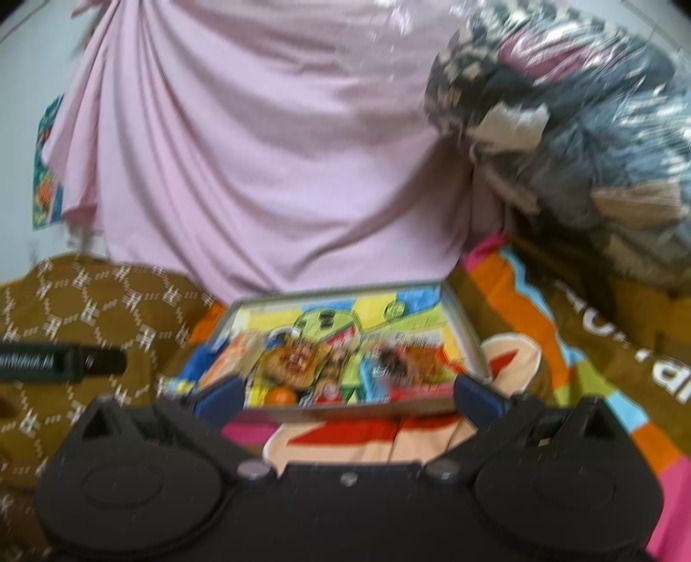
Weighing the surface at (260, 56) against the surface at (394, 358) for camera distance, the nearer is the surface at (394, 358).
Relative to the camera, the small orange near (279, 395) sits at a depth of 32 cm.
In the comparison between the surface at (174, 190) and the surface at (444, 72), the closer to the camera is the surface at (444, 72).
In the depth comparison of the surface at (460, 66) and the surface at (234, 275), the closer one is the surface at (460, 66).
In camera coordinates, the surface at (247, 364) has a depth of 36 cm.
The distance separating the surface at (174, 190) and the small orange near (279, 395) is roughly 44 cm.
